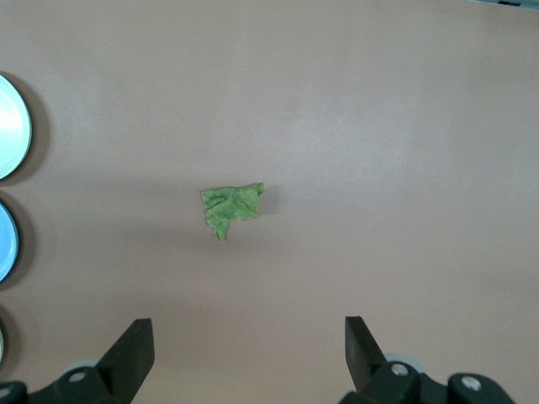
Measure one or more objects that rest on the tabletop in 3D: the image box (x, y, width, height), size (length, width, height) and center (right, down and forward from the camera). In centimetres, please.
1. green cloth: [201, 183, 63, 58]; [10.5, 8.8, 3.6]; [-5.8, 1.7, 55.5] cm

